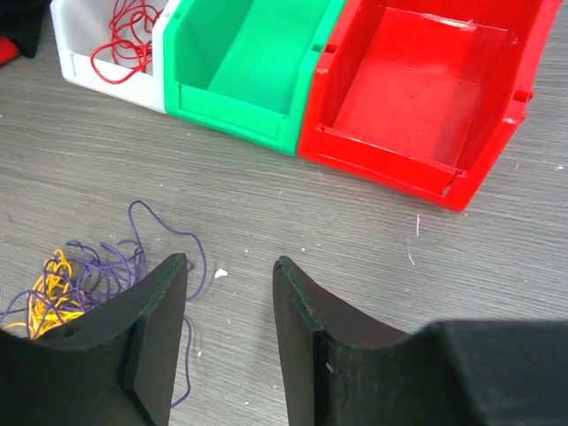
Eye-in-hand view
the red bin at 421,89 ahead of fingertips along the gripper's pointing direction ... 20cm
gripper advance to level with the white plastic bin at 78,42 ... 27cm
the red bin at 421,89 sideways distance from gripper ... right 15cm
left/right shift for the white plastic bin at 78,42 ... left 14cm
